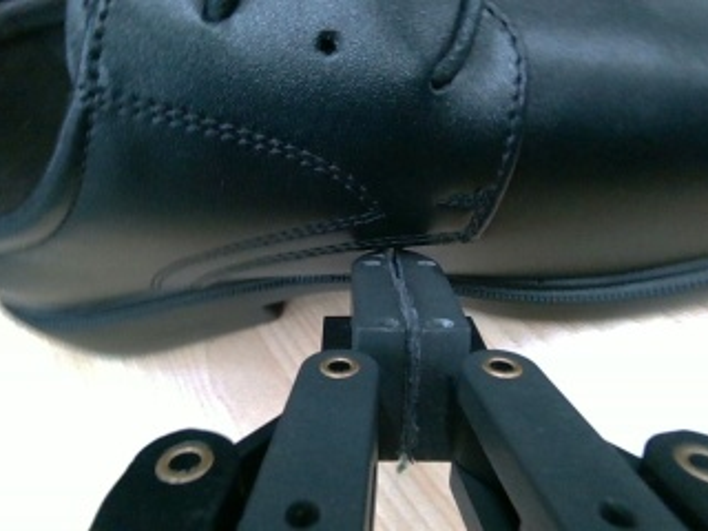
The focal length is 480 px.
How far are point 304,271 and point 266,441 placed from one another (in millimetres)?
55

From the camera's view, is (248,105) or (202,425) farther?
(202,425)

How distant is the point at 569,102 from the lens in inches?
3.36

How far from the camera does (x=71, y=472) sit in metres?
0.16

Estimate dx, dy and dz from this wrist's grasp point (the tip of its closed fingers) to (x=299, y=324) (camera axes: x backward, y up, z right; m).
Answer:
(-0.044, -0.013, -0.026)

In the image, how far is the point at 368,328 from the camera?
7.8cm

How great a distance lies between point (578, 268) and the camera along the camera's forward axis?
112 mm

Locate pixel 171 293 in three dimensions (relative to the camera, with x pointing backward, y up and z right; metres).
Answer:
(-0.132, -0.008, -0.050)

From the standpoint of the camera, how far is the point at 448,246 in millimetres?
105

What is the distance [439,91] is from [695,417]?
10.1 centimetres

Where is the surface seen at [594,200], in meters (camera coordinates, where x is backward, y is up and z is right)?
(-0.114, 0.016, 0.057)

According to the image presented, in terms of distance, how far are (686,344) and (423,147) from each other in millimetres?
86

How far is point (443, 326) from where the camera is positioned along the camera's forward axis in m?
0.08

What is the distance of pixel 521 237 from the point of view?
0.12 m

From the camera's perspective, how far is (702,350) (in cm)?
12.2

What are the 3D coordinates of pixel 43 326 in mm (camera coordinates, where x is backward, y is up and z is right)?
(-159, -20, -104)

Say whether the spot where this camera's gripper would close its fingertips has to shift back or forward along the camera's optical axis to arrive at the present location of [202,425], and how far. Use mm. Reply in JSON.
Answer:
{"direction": "forward", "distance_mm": 40}

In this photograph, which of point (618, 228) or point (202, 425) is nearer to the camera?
point (618, 228)

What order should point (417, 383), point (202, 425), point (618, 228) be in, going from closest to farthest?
point (417, 383) → point (618, 228) → point (202, 425)

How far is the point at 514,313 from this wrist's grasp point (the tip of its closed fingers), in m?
0.04

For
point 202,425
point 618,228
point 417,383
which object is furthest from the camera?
point 202,425

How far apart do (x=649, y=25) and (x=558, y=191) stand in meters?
0.04

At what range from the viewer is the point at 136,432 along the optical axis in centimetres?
15.8

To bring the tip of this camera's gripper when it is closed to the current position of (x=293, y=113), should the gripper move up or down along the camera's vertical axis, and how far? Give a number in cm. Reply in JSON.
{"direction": "up", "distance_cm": 3.3}

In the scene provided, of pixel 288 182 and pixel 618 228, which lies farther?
pixel 618 228

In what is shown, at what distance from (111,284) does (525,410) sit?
11.9 cm

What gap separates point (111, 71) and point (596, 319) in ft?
0.40
